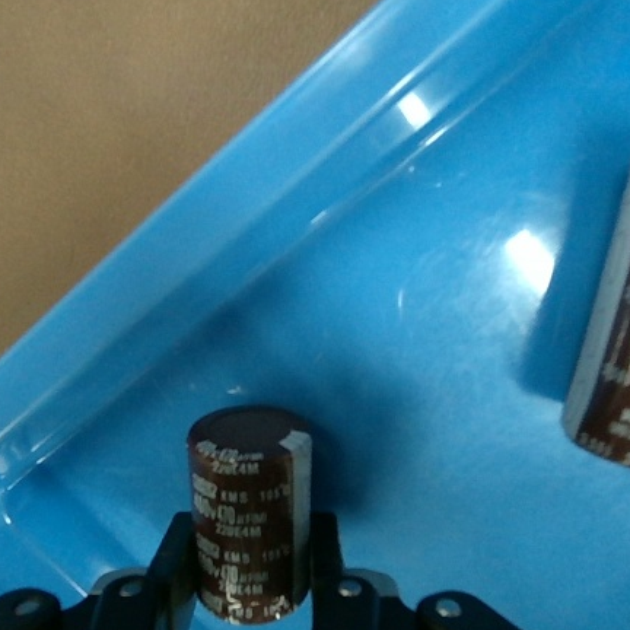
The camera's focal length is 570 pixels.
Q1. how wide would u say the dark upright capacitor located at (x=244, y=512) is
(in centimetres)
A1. approx. 2.8 cm

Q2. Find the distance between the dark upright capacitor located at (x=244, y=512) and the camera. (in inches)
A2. approx. 5.0 in

